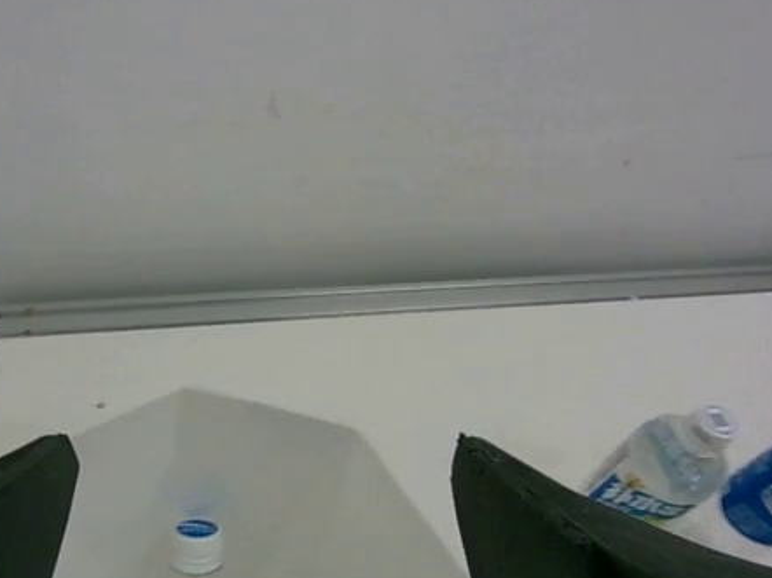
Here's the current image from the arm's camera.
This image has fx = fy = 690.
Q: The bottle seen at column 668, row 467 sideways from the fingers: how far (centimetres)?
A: 28.3 cm right.
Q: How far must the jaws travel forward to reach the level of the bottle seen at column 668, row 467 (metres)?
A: 0.177 m.
